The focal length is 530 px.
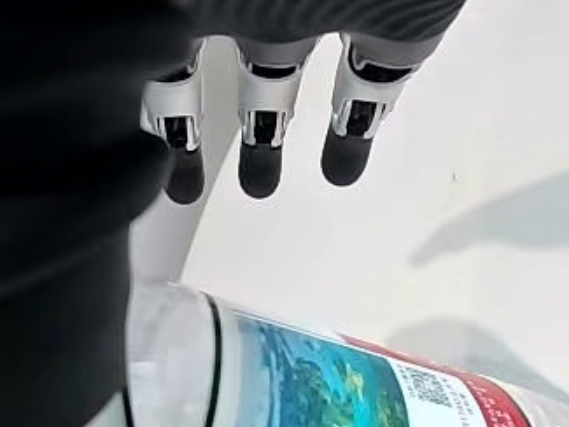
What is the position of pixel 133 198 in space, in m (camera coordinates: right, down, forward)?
(-0.016, -0.002, 0.056)

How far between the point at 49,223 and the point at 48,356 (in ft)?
0.052

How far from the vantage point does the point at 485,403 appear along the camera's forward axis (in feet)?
0.467

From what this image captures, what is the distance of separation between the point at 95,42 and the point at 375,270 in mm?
233

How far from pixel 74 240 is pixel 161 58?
2.1 centimetres

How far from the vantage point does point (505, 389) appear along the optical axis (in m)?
0.160

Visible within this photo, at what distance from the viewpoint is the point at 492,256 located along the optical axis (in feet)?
0.703

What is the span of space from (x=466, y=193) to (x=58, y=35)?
0.682 ft

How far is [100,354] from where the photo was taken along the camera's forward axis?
61mm

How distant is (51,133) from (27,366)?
25 millimetres

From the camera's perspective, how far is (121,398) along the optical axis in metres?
0.071

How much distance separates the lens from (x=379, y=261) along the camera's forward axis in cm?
26.7

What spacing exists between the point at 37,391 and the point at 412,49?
0.079 meters

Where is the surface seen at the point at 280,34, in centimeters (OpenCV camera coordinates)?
(-0.1, -2.7, 8.0)

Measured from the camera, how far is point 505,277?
20.8 cm

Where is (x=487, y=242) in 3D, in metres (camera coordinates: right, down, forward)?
(0.079, 0.012, 0.217)

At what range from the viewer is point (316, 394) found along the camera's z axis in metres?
0.116

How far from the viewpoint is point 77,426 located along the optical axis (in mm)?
61
